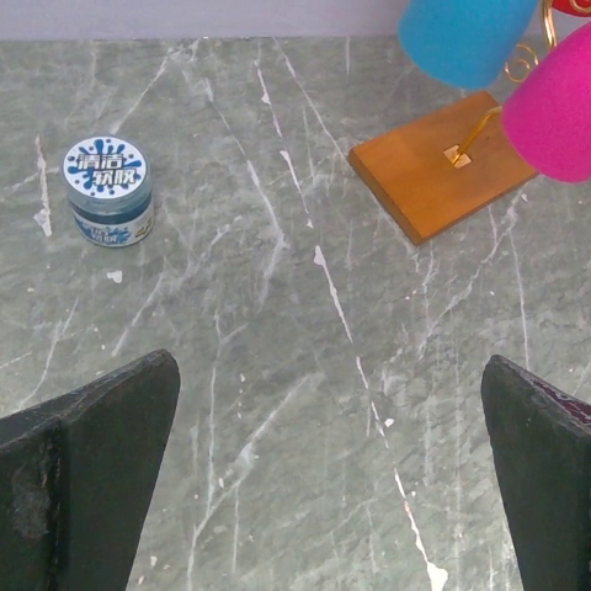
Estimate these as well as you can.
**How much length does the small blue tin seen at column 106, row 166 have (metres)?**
around 0.087 metres

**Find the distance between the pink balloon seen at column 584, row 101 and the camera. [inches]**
around 12.9 inches

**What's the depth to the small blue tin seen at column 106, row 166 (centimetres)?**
around 40.1 centimetres

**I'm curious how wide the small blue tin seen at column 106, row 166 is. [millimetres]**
around 59 millimetres

